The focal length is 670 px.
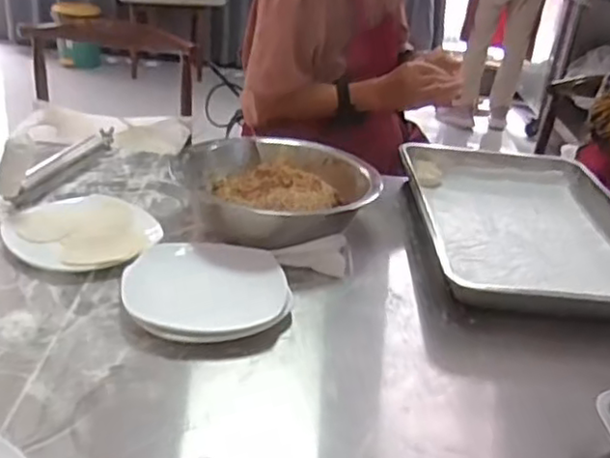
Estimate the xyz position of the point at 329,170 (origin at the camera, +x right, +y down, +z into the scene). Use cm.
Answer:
(3.8, -9.0, 102.4)

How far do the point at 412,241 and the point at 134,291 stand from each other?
16.93 inches

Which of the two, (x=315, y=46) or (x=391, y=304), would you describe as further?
(x=315, y=46)

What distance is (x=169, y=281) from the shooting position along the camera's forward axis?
750 mm

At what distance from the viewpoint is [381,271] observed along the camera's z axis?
877mm

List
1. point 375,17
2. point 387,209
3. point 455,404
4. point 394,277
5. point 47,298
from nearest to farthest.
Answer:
point 455,404, point 47,298, point 394,277, point 387,209, point 375,17

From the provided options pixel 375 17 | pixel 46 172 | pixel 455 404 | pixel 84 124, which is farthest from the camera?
pixel 84 124

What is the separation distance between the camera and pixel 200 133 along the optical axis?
63.13 inches

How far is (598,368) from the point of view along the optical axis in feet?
2.40

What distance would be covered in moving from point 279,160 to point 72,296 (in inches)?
15.00

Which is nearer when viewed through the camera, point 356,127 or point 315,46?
point 315,46

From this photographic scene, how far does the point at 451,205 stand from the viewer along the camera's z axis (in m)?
1.08

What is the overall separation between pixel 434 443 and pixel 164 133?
1.11 meters

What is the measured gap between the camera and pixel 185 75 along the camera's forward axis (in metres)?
1.54

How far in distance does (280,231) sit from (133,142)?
0.76 metres

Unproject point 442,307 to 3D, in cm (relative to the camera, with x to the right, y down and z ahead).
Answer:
(17.1, 9.8, 81.9)

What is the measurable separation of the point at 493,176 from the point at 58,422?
2.761ft

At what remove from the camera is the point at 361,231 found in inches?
39.00

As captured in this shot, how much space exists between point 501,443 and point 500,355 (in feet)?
0.39

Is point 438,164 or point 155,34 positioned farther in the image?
point 155,34

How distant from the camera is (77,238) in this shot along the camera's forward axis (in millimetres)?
847

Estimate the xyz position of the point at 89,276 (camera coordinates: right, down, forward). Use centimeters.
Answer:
(-25.5, 5.7, 79.5)

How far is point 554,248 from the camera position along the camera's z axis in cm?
99.0
